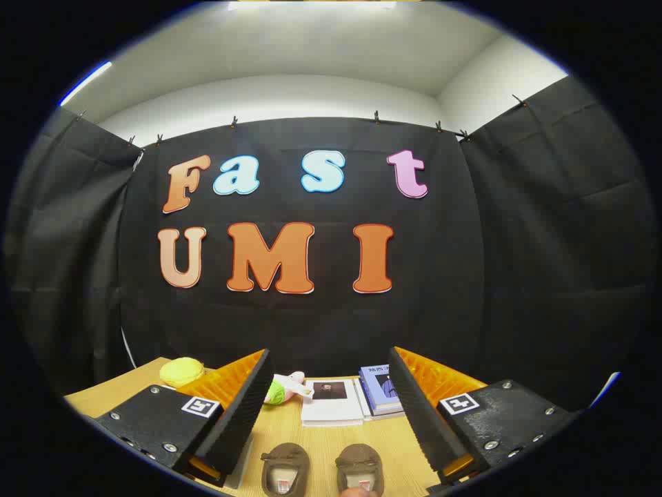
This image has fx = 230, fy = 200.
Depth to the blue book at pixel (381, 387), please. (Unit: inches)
Roughly 18.3 inches.
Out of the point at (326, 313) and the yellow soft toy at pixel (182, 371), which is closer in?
The yellow soft toy at pixel (182, 371) is closer to the camera.
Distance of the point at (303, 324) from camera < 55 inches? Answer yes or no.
Yes
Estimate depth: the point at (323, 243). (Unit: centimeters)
Roughly 88.7 centimeters from the viewpoint.
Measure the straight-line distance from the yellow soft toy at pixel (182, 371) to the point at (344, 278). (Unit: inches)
Looks like 28.3 inches.
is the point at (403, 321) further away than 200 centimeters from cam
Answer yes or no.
No
